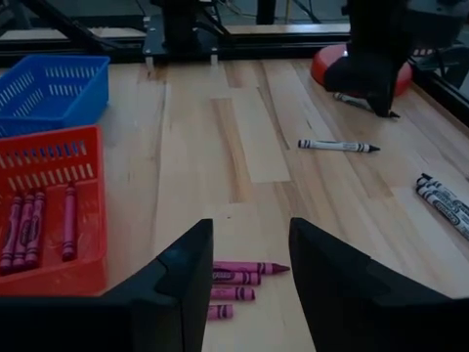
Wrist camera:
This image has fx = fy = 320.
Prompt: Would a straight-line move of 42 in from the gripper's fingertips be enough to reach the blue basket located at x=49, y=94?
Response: Yes.

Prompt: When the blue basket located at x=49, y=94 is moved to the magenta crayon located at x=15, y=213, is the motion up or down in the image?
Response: Down.

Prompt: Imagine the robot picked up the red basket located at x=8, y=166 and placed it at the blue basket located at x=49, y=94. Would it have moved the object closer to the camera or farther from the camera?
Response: Farther.

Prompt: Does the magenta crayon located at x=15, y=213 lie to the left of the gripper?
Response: Yes.

